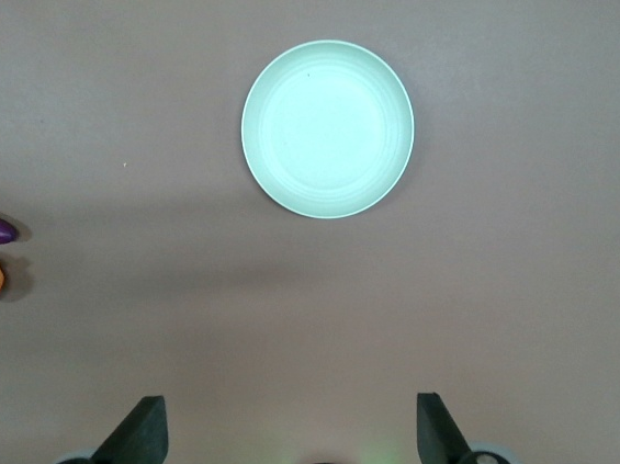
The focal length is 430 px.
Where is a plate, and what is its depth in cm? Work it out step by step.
Position in the image: (328, 120)
Edges: (327, 41), (327, 217)
Size in the image = 217 - 41 = 176 px
Real size ≈ 22.4 cm
Depth = focal length * real size / size in the image = 430 * 22.4 / 176 = 54.7 cm
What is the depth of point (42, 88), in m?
0.562
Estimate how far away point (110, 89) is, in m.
0.561
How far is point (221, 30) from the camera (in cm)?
53.9
